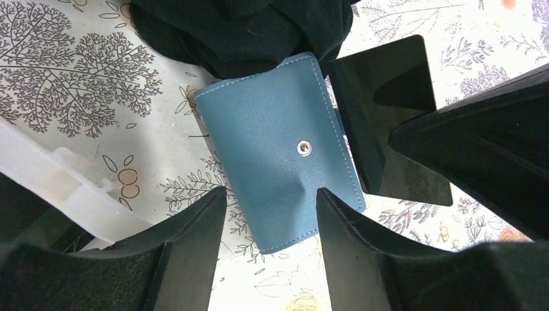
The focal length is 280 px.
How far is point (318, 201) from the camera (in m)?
0.145
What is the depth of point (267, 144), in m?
0.159
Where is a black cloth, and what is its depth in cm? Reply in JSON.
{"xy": [235, 37], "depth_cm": 12.3}
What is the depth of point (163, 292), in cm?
6.7
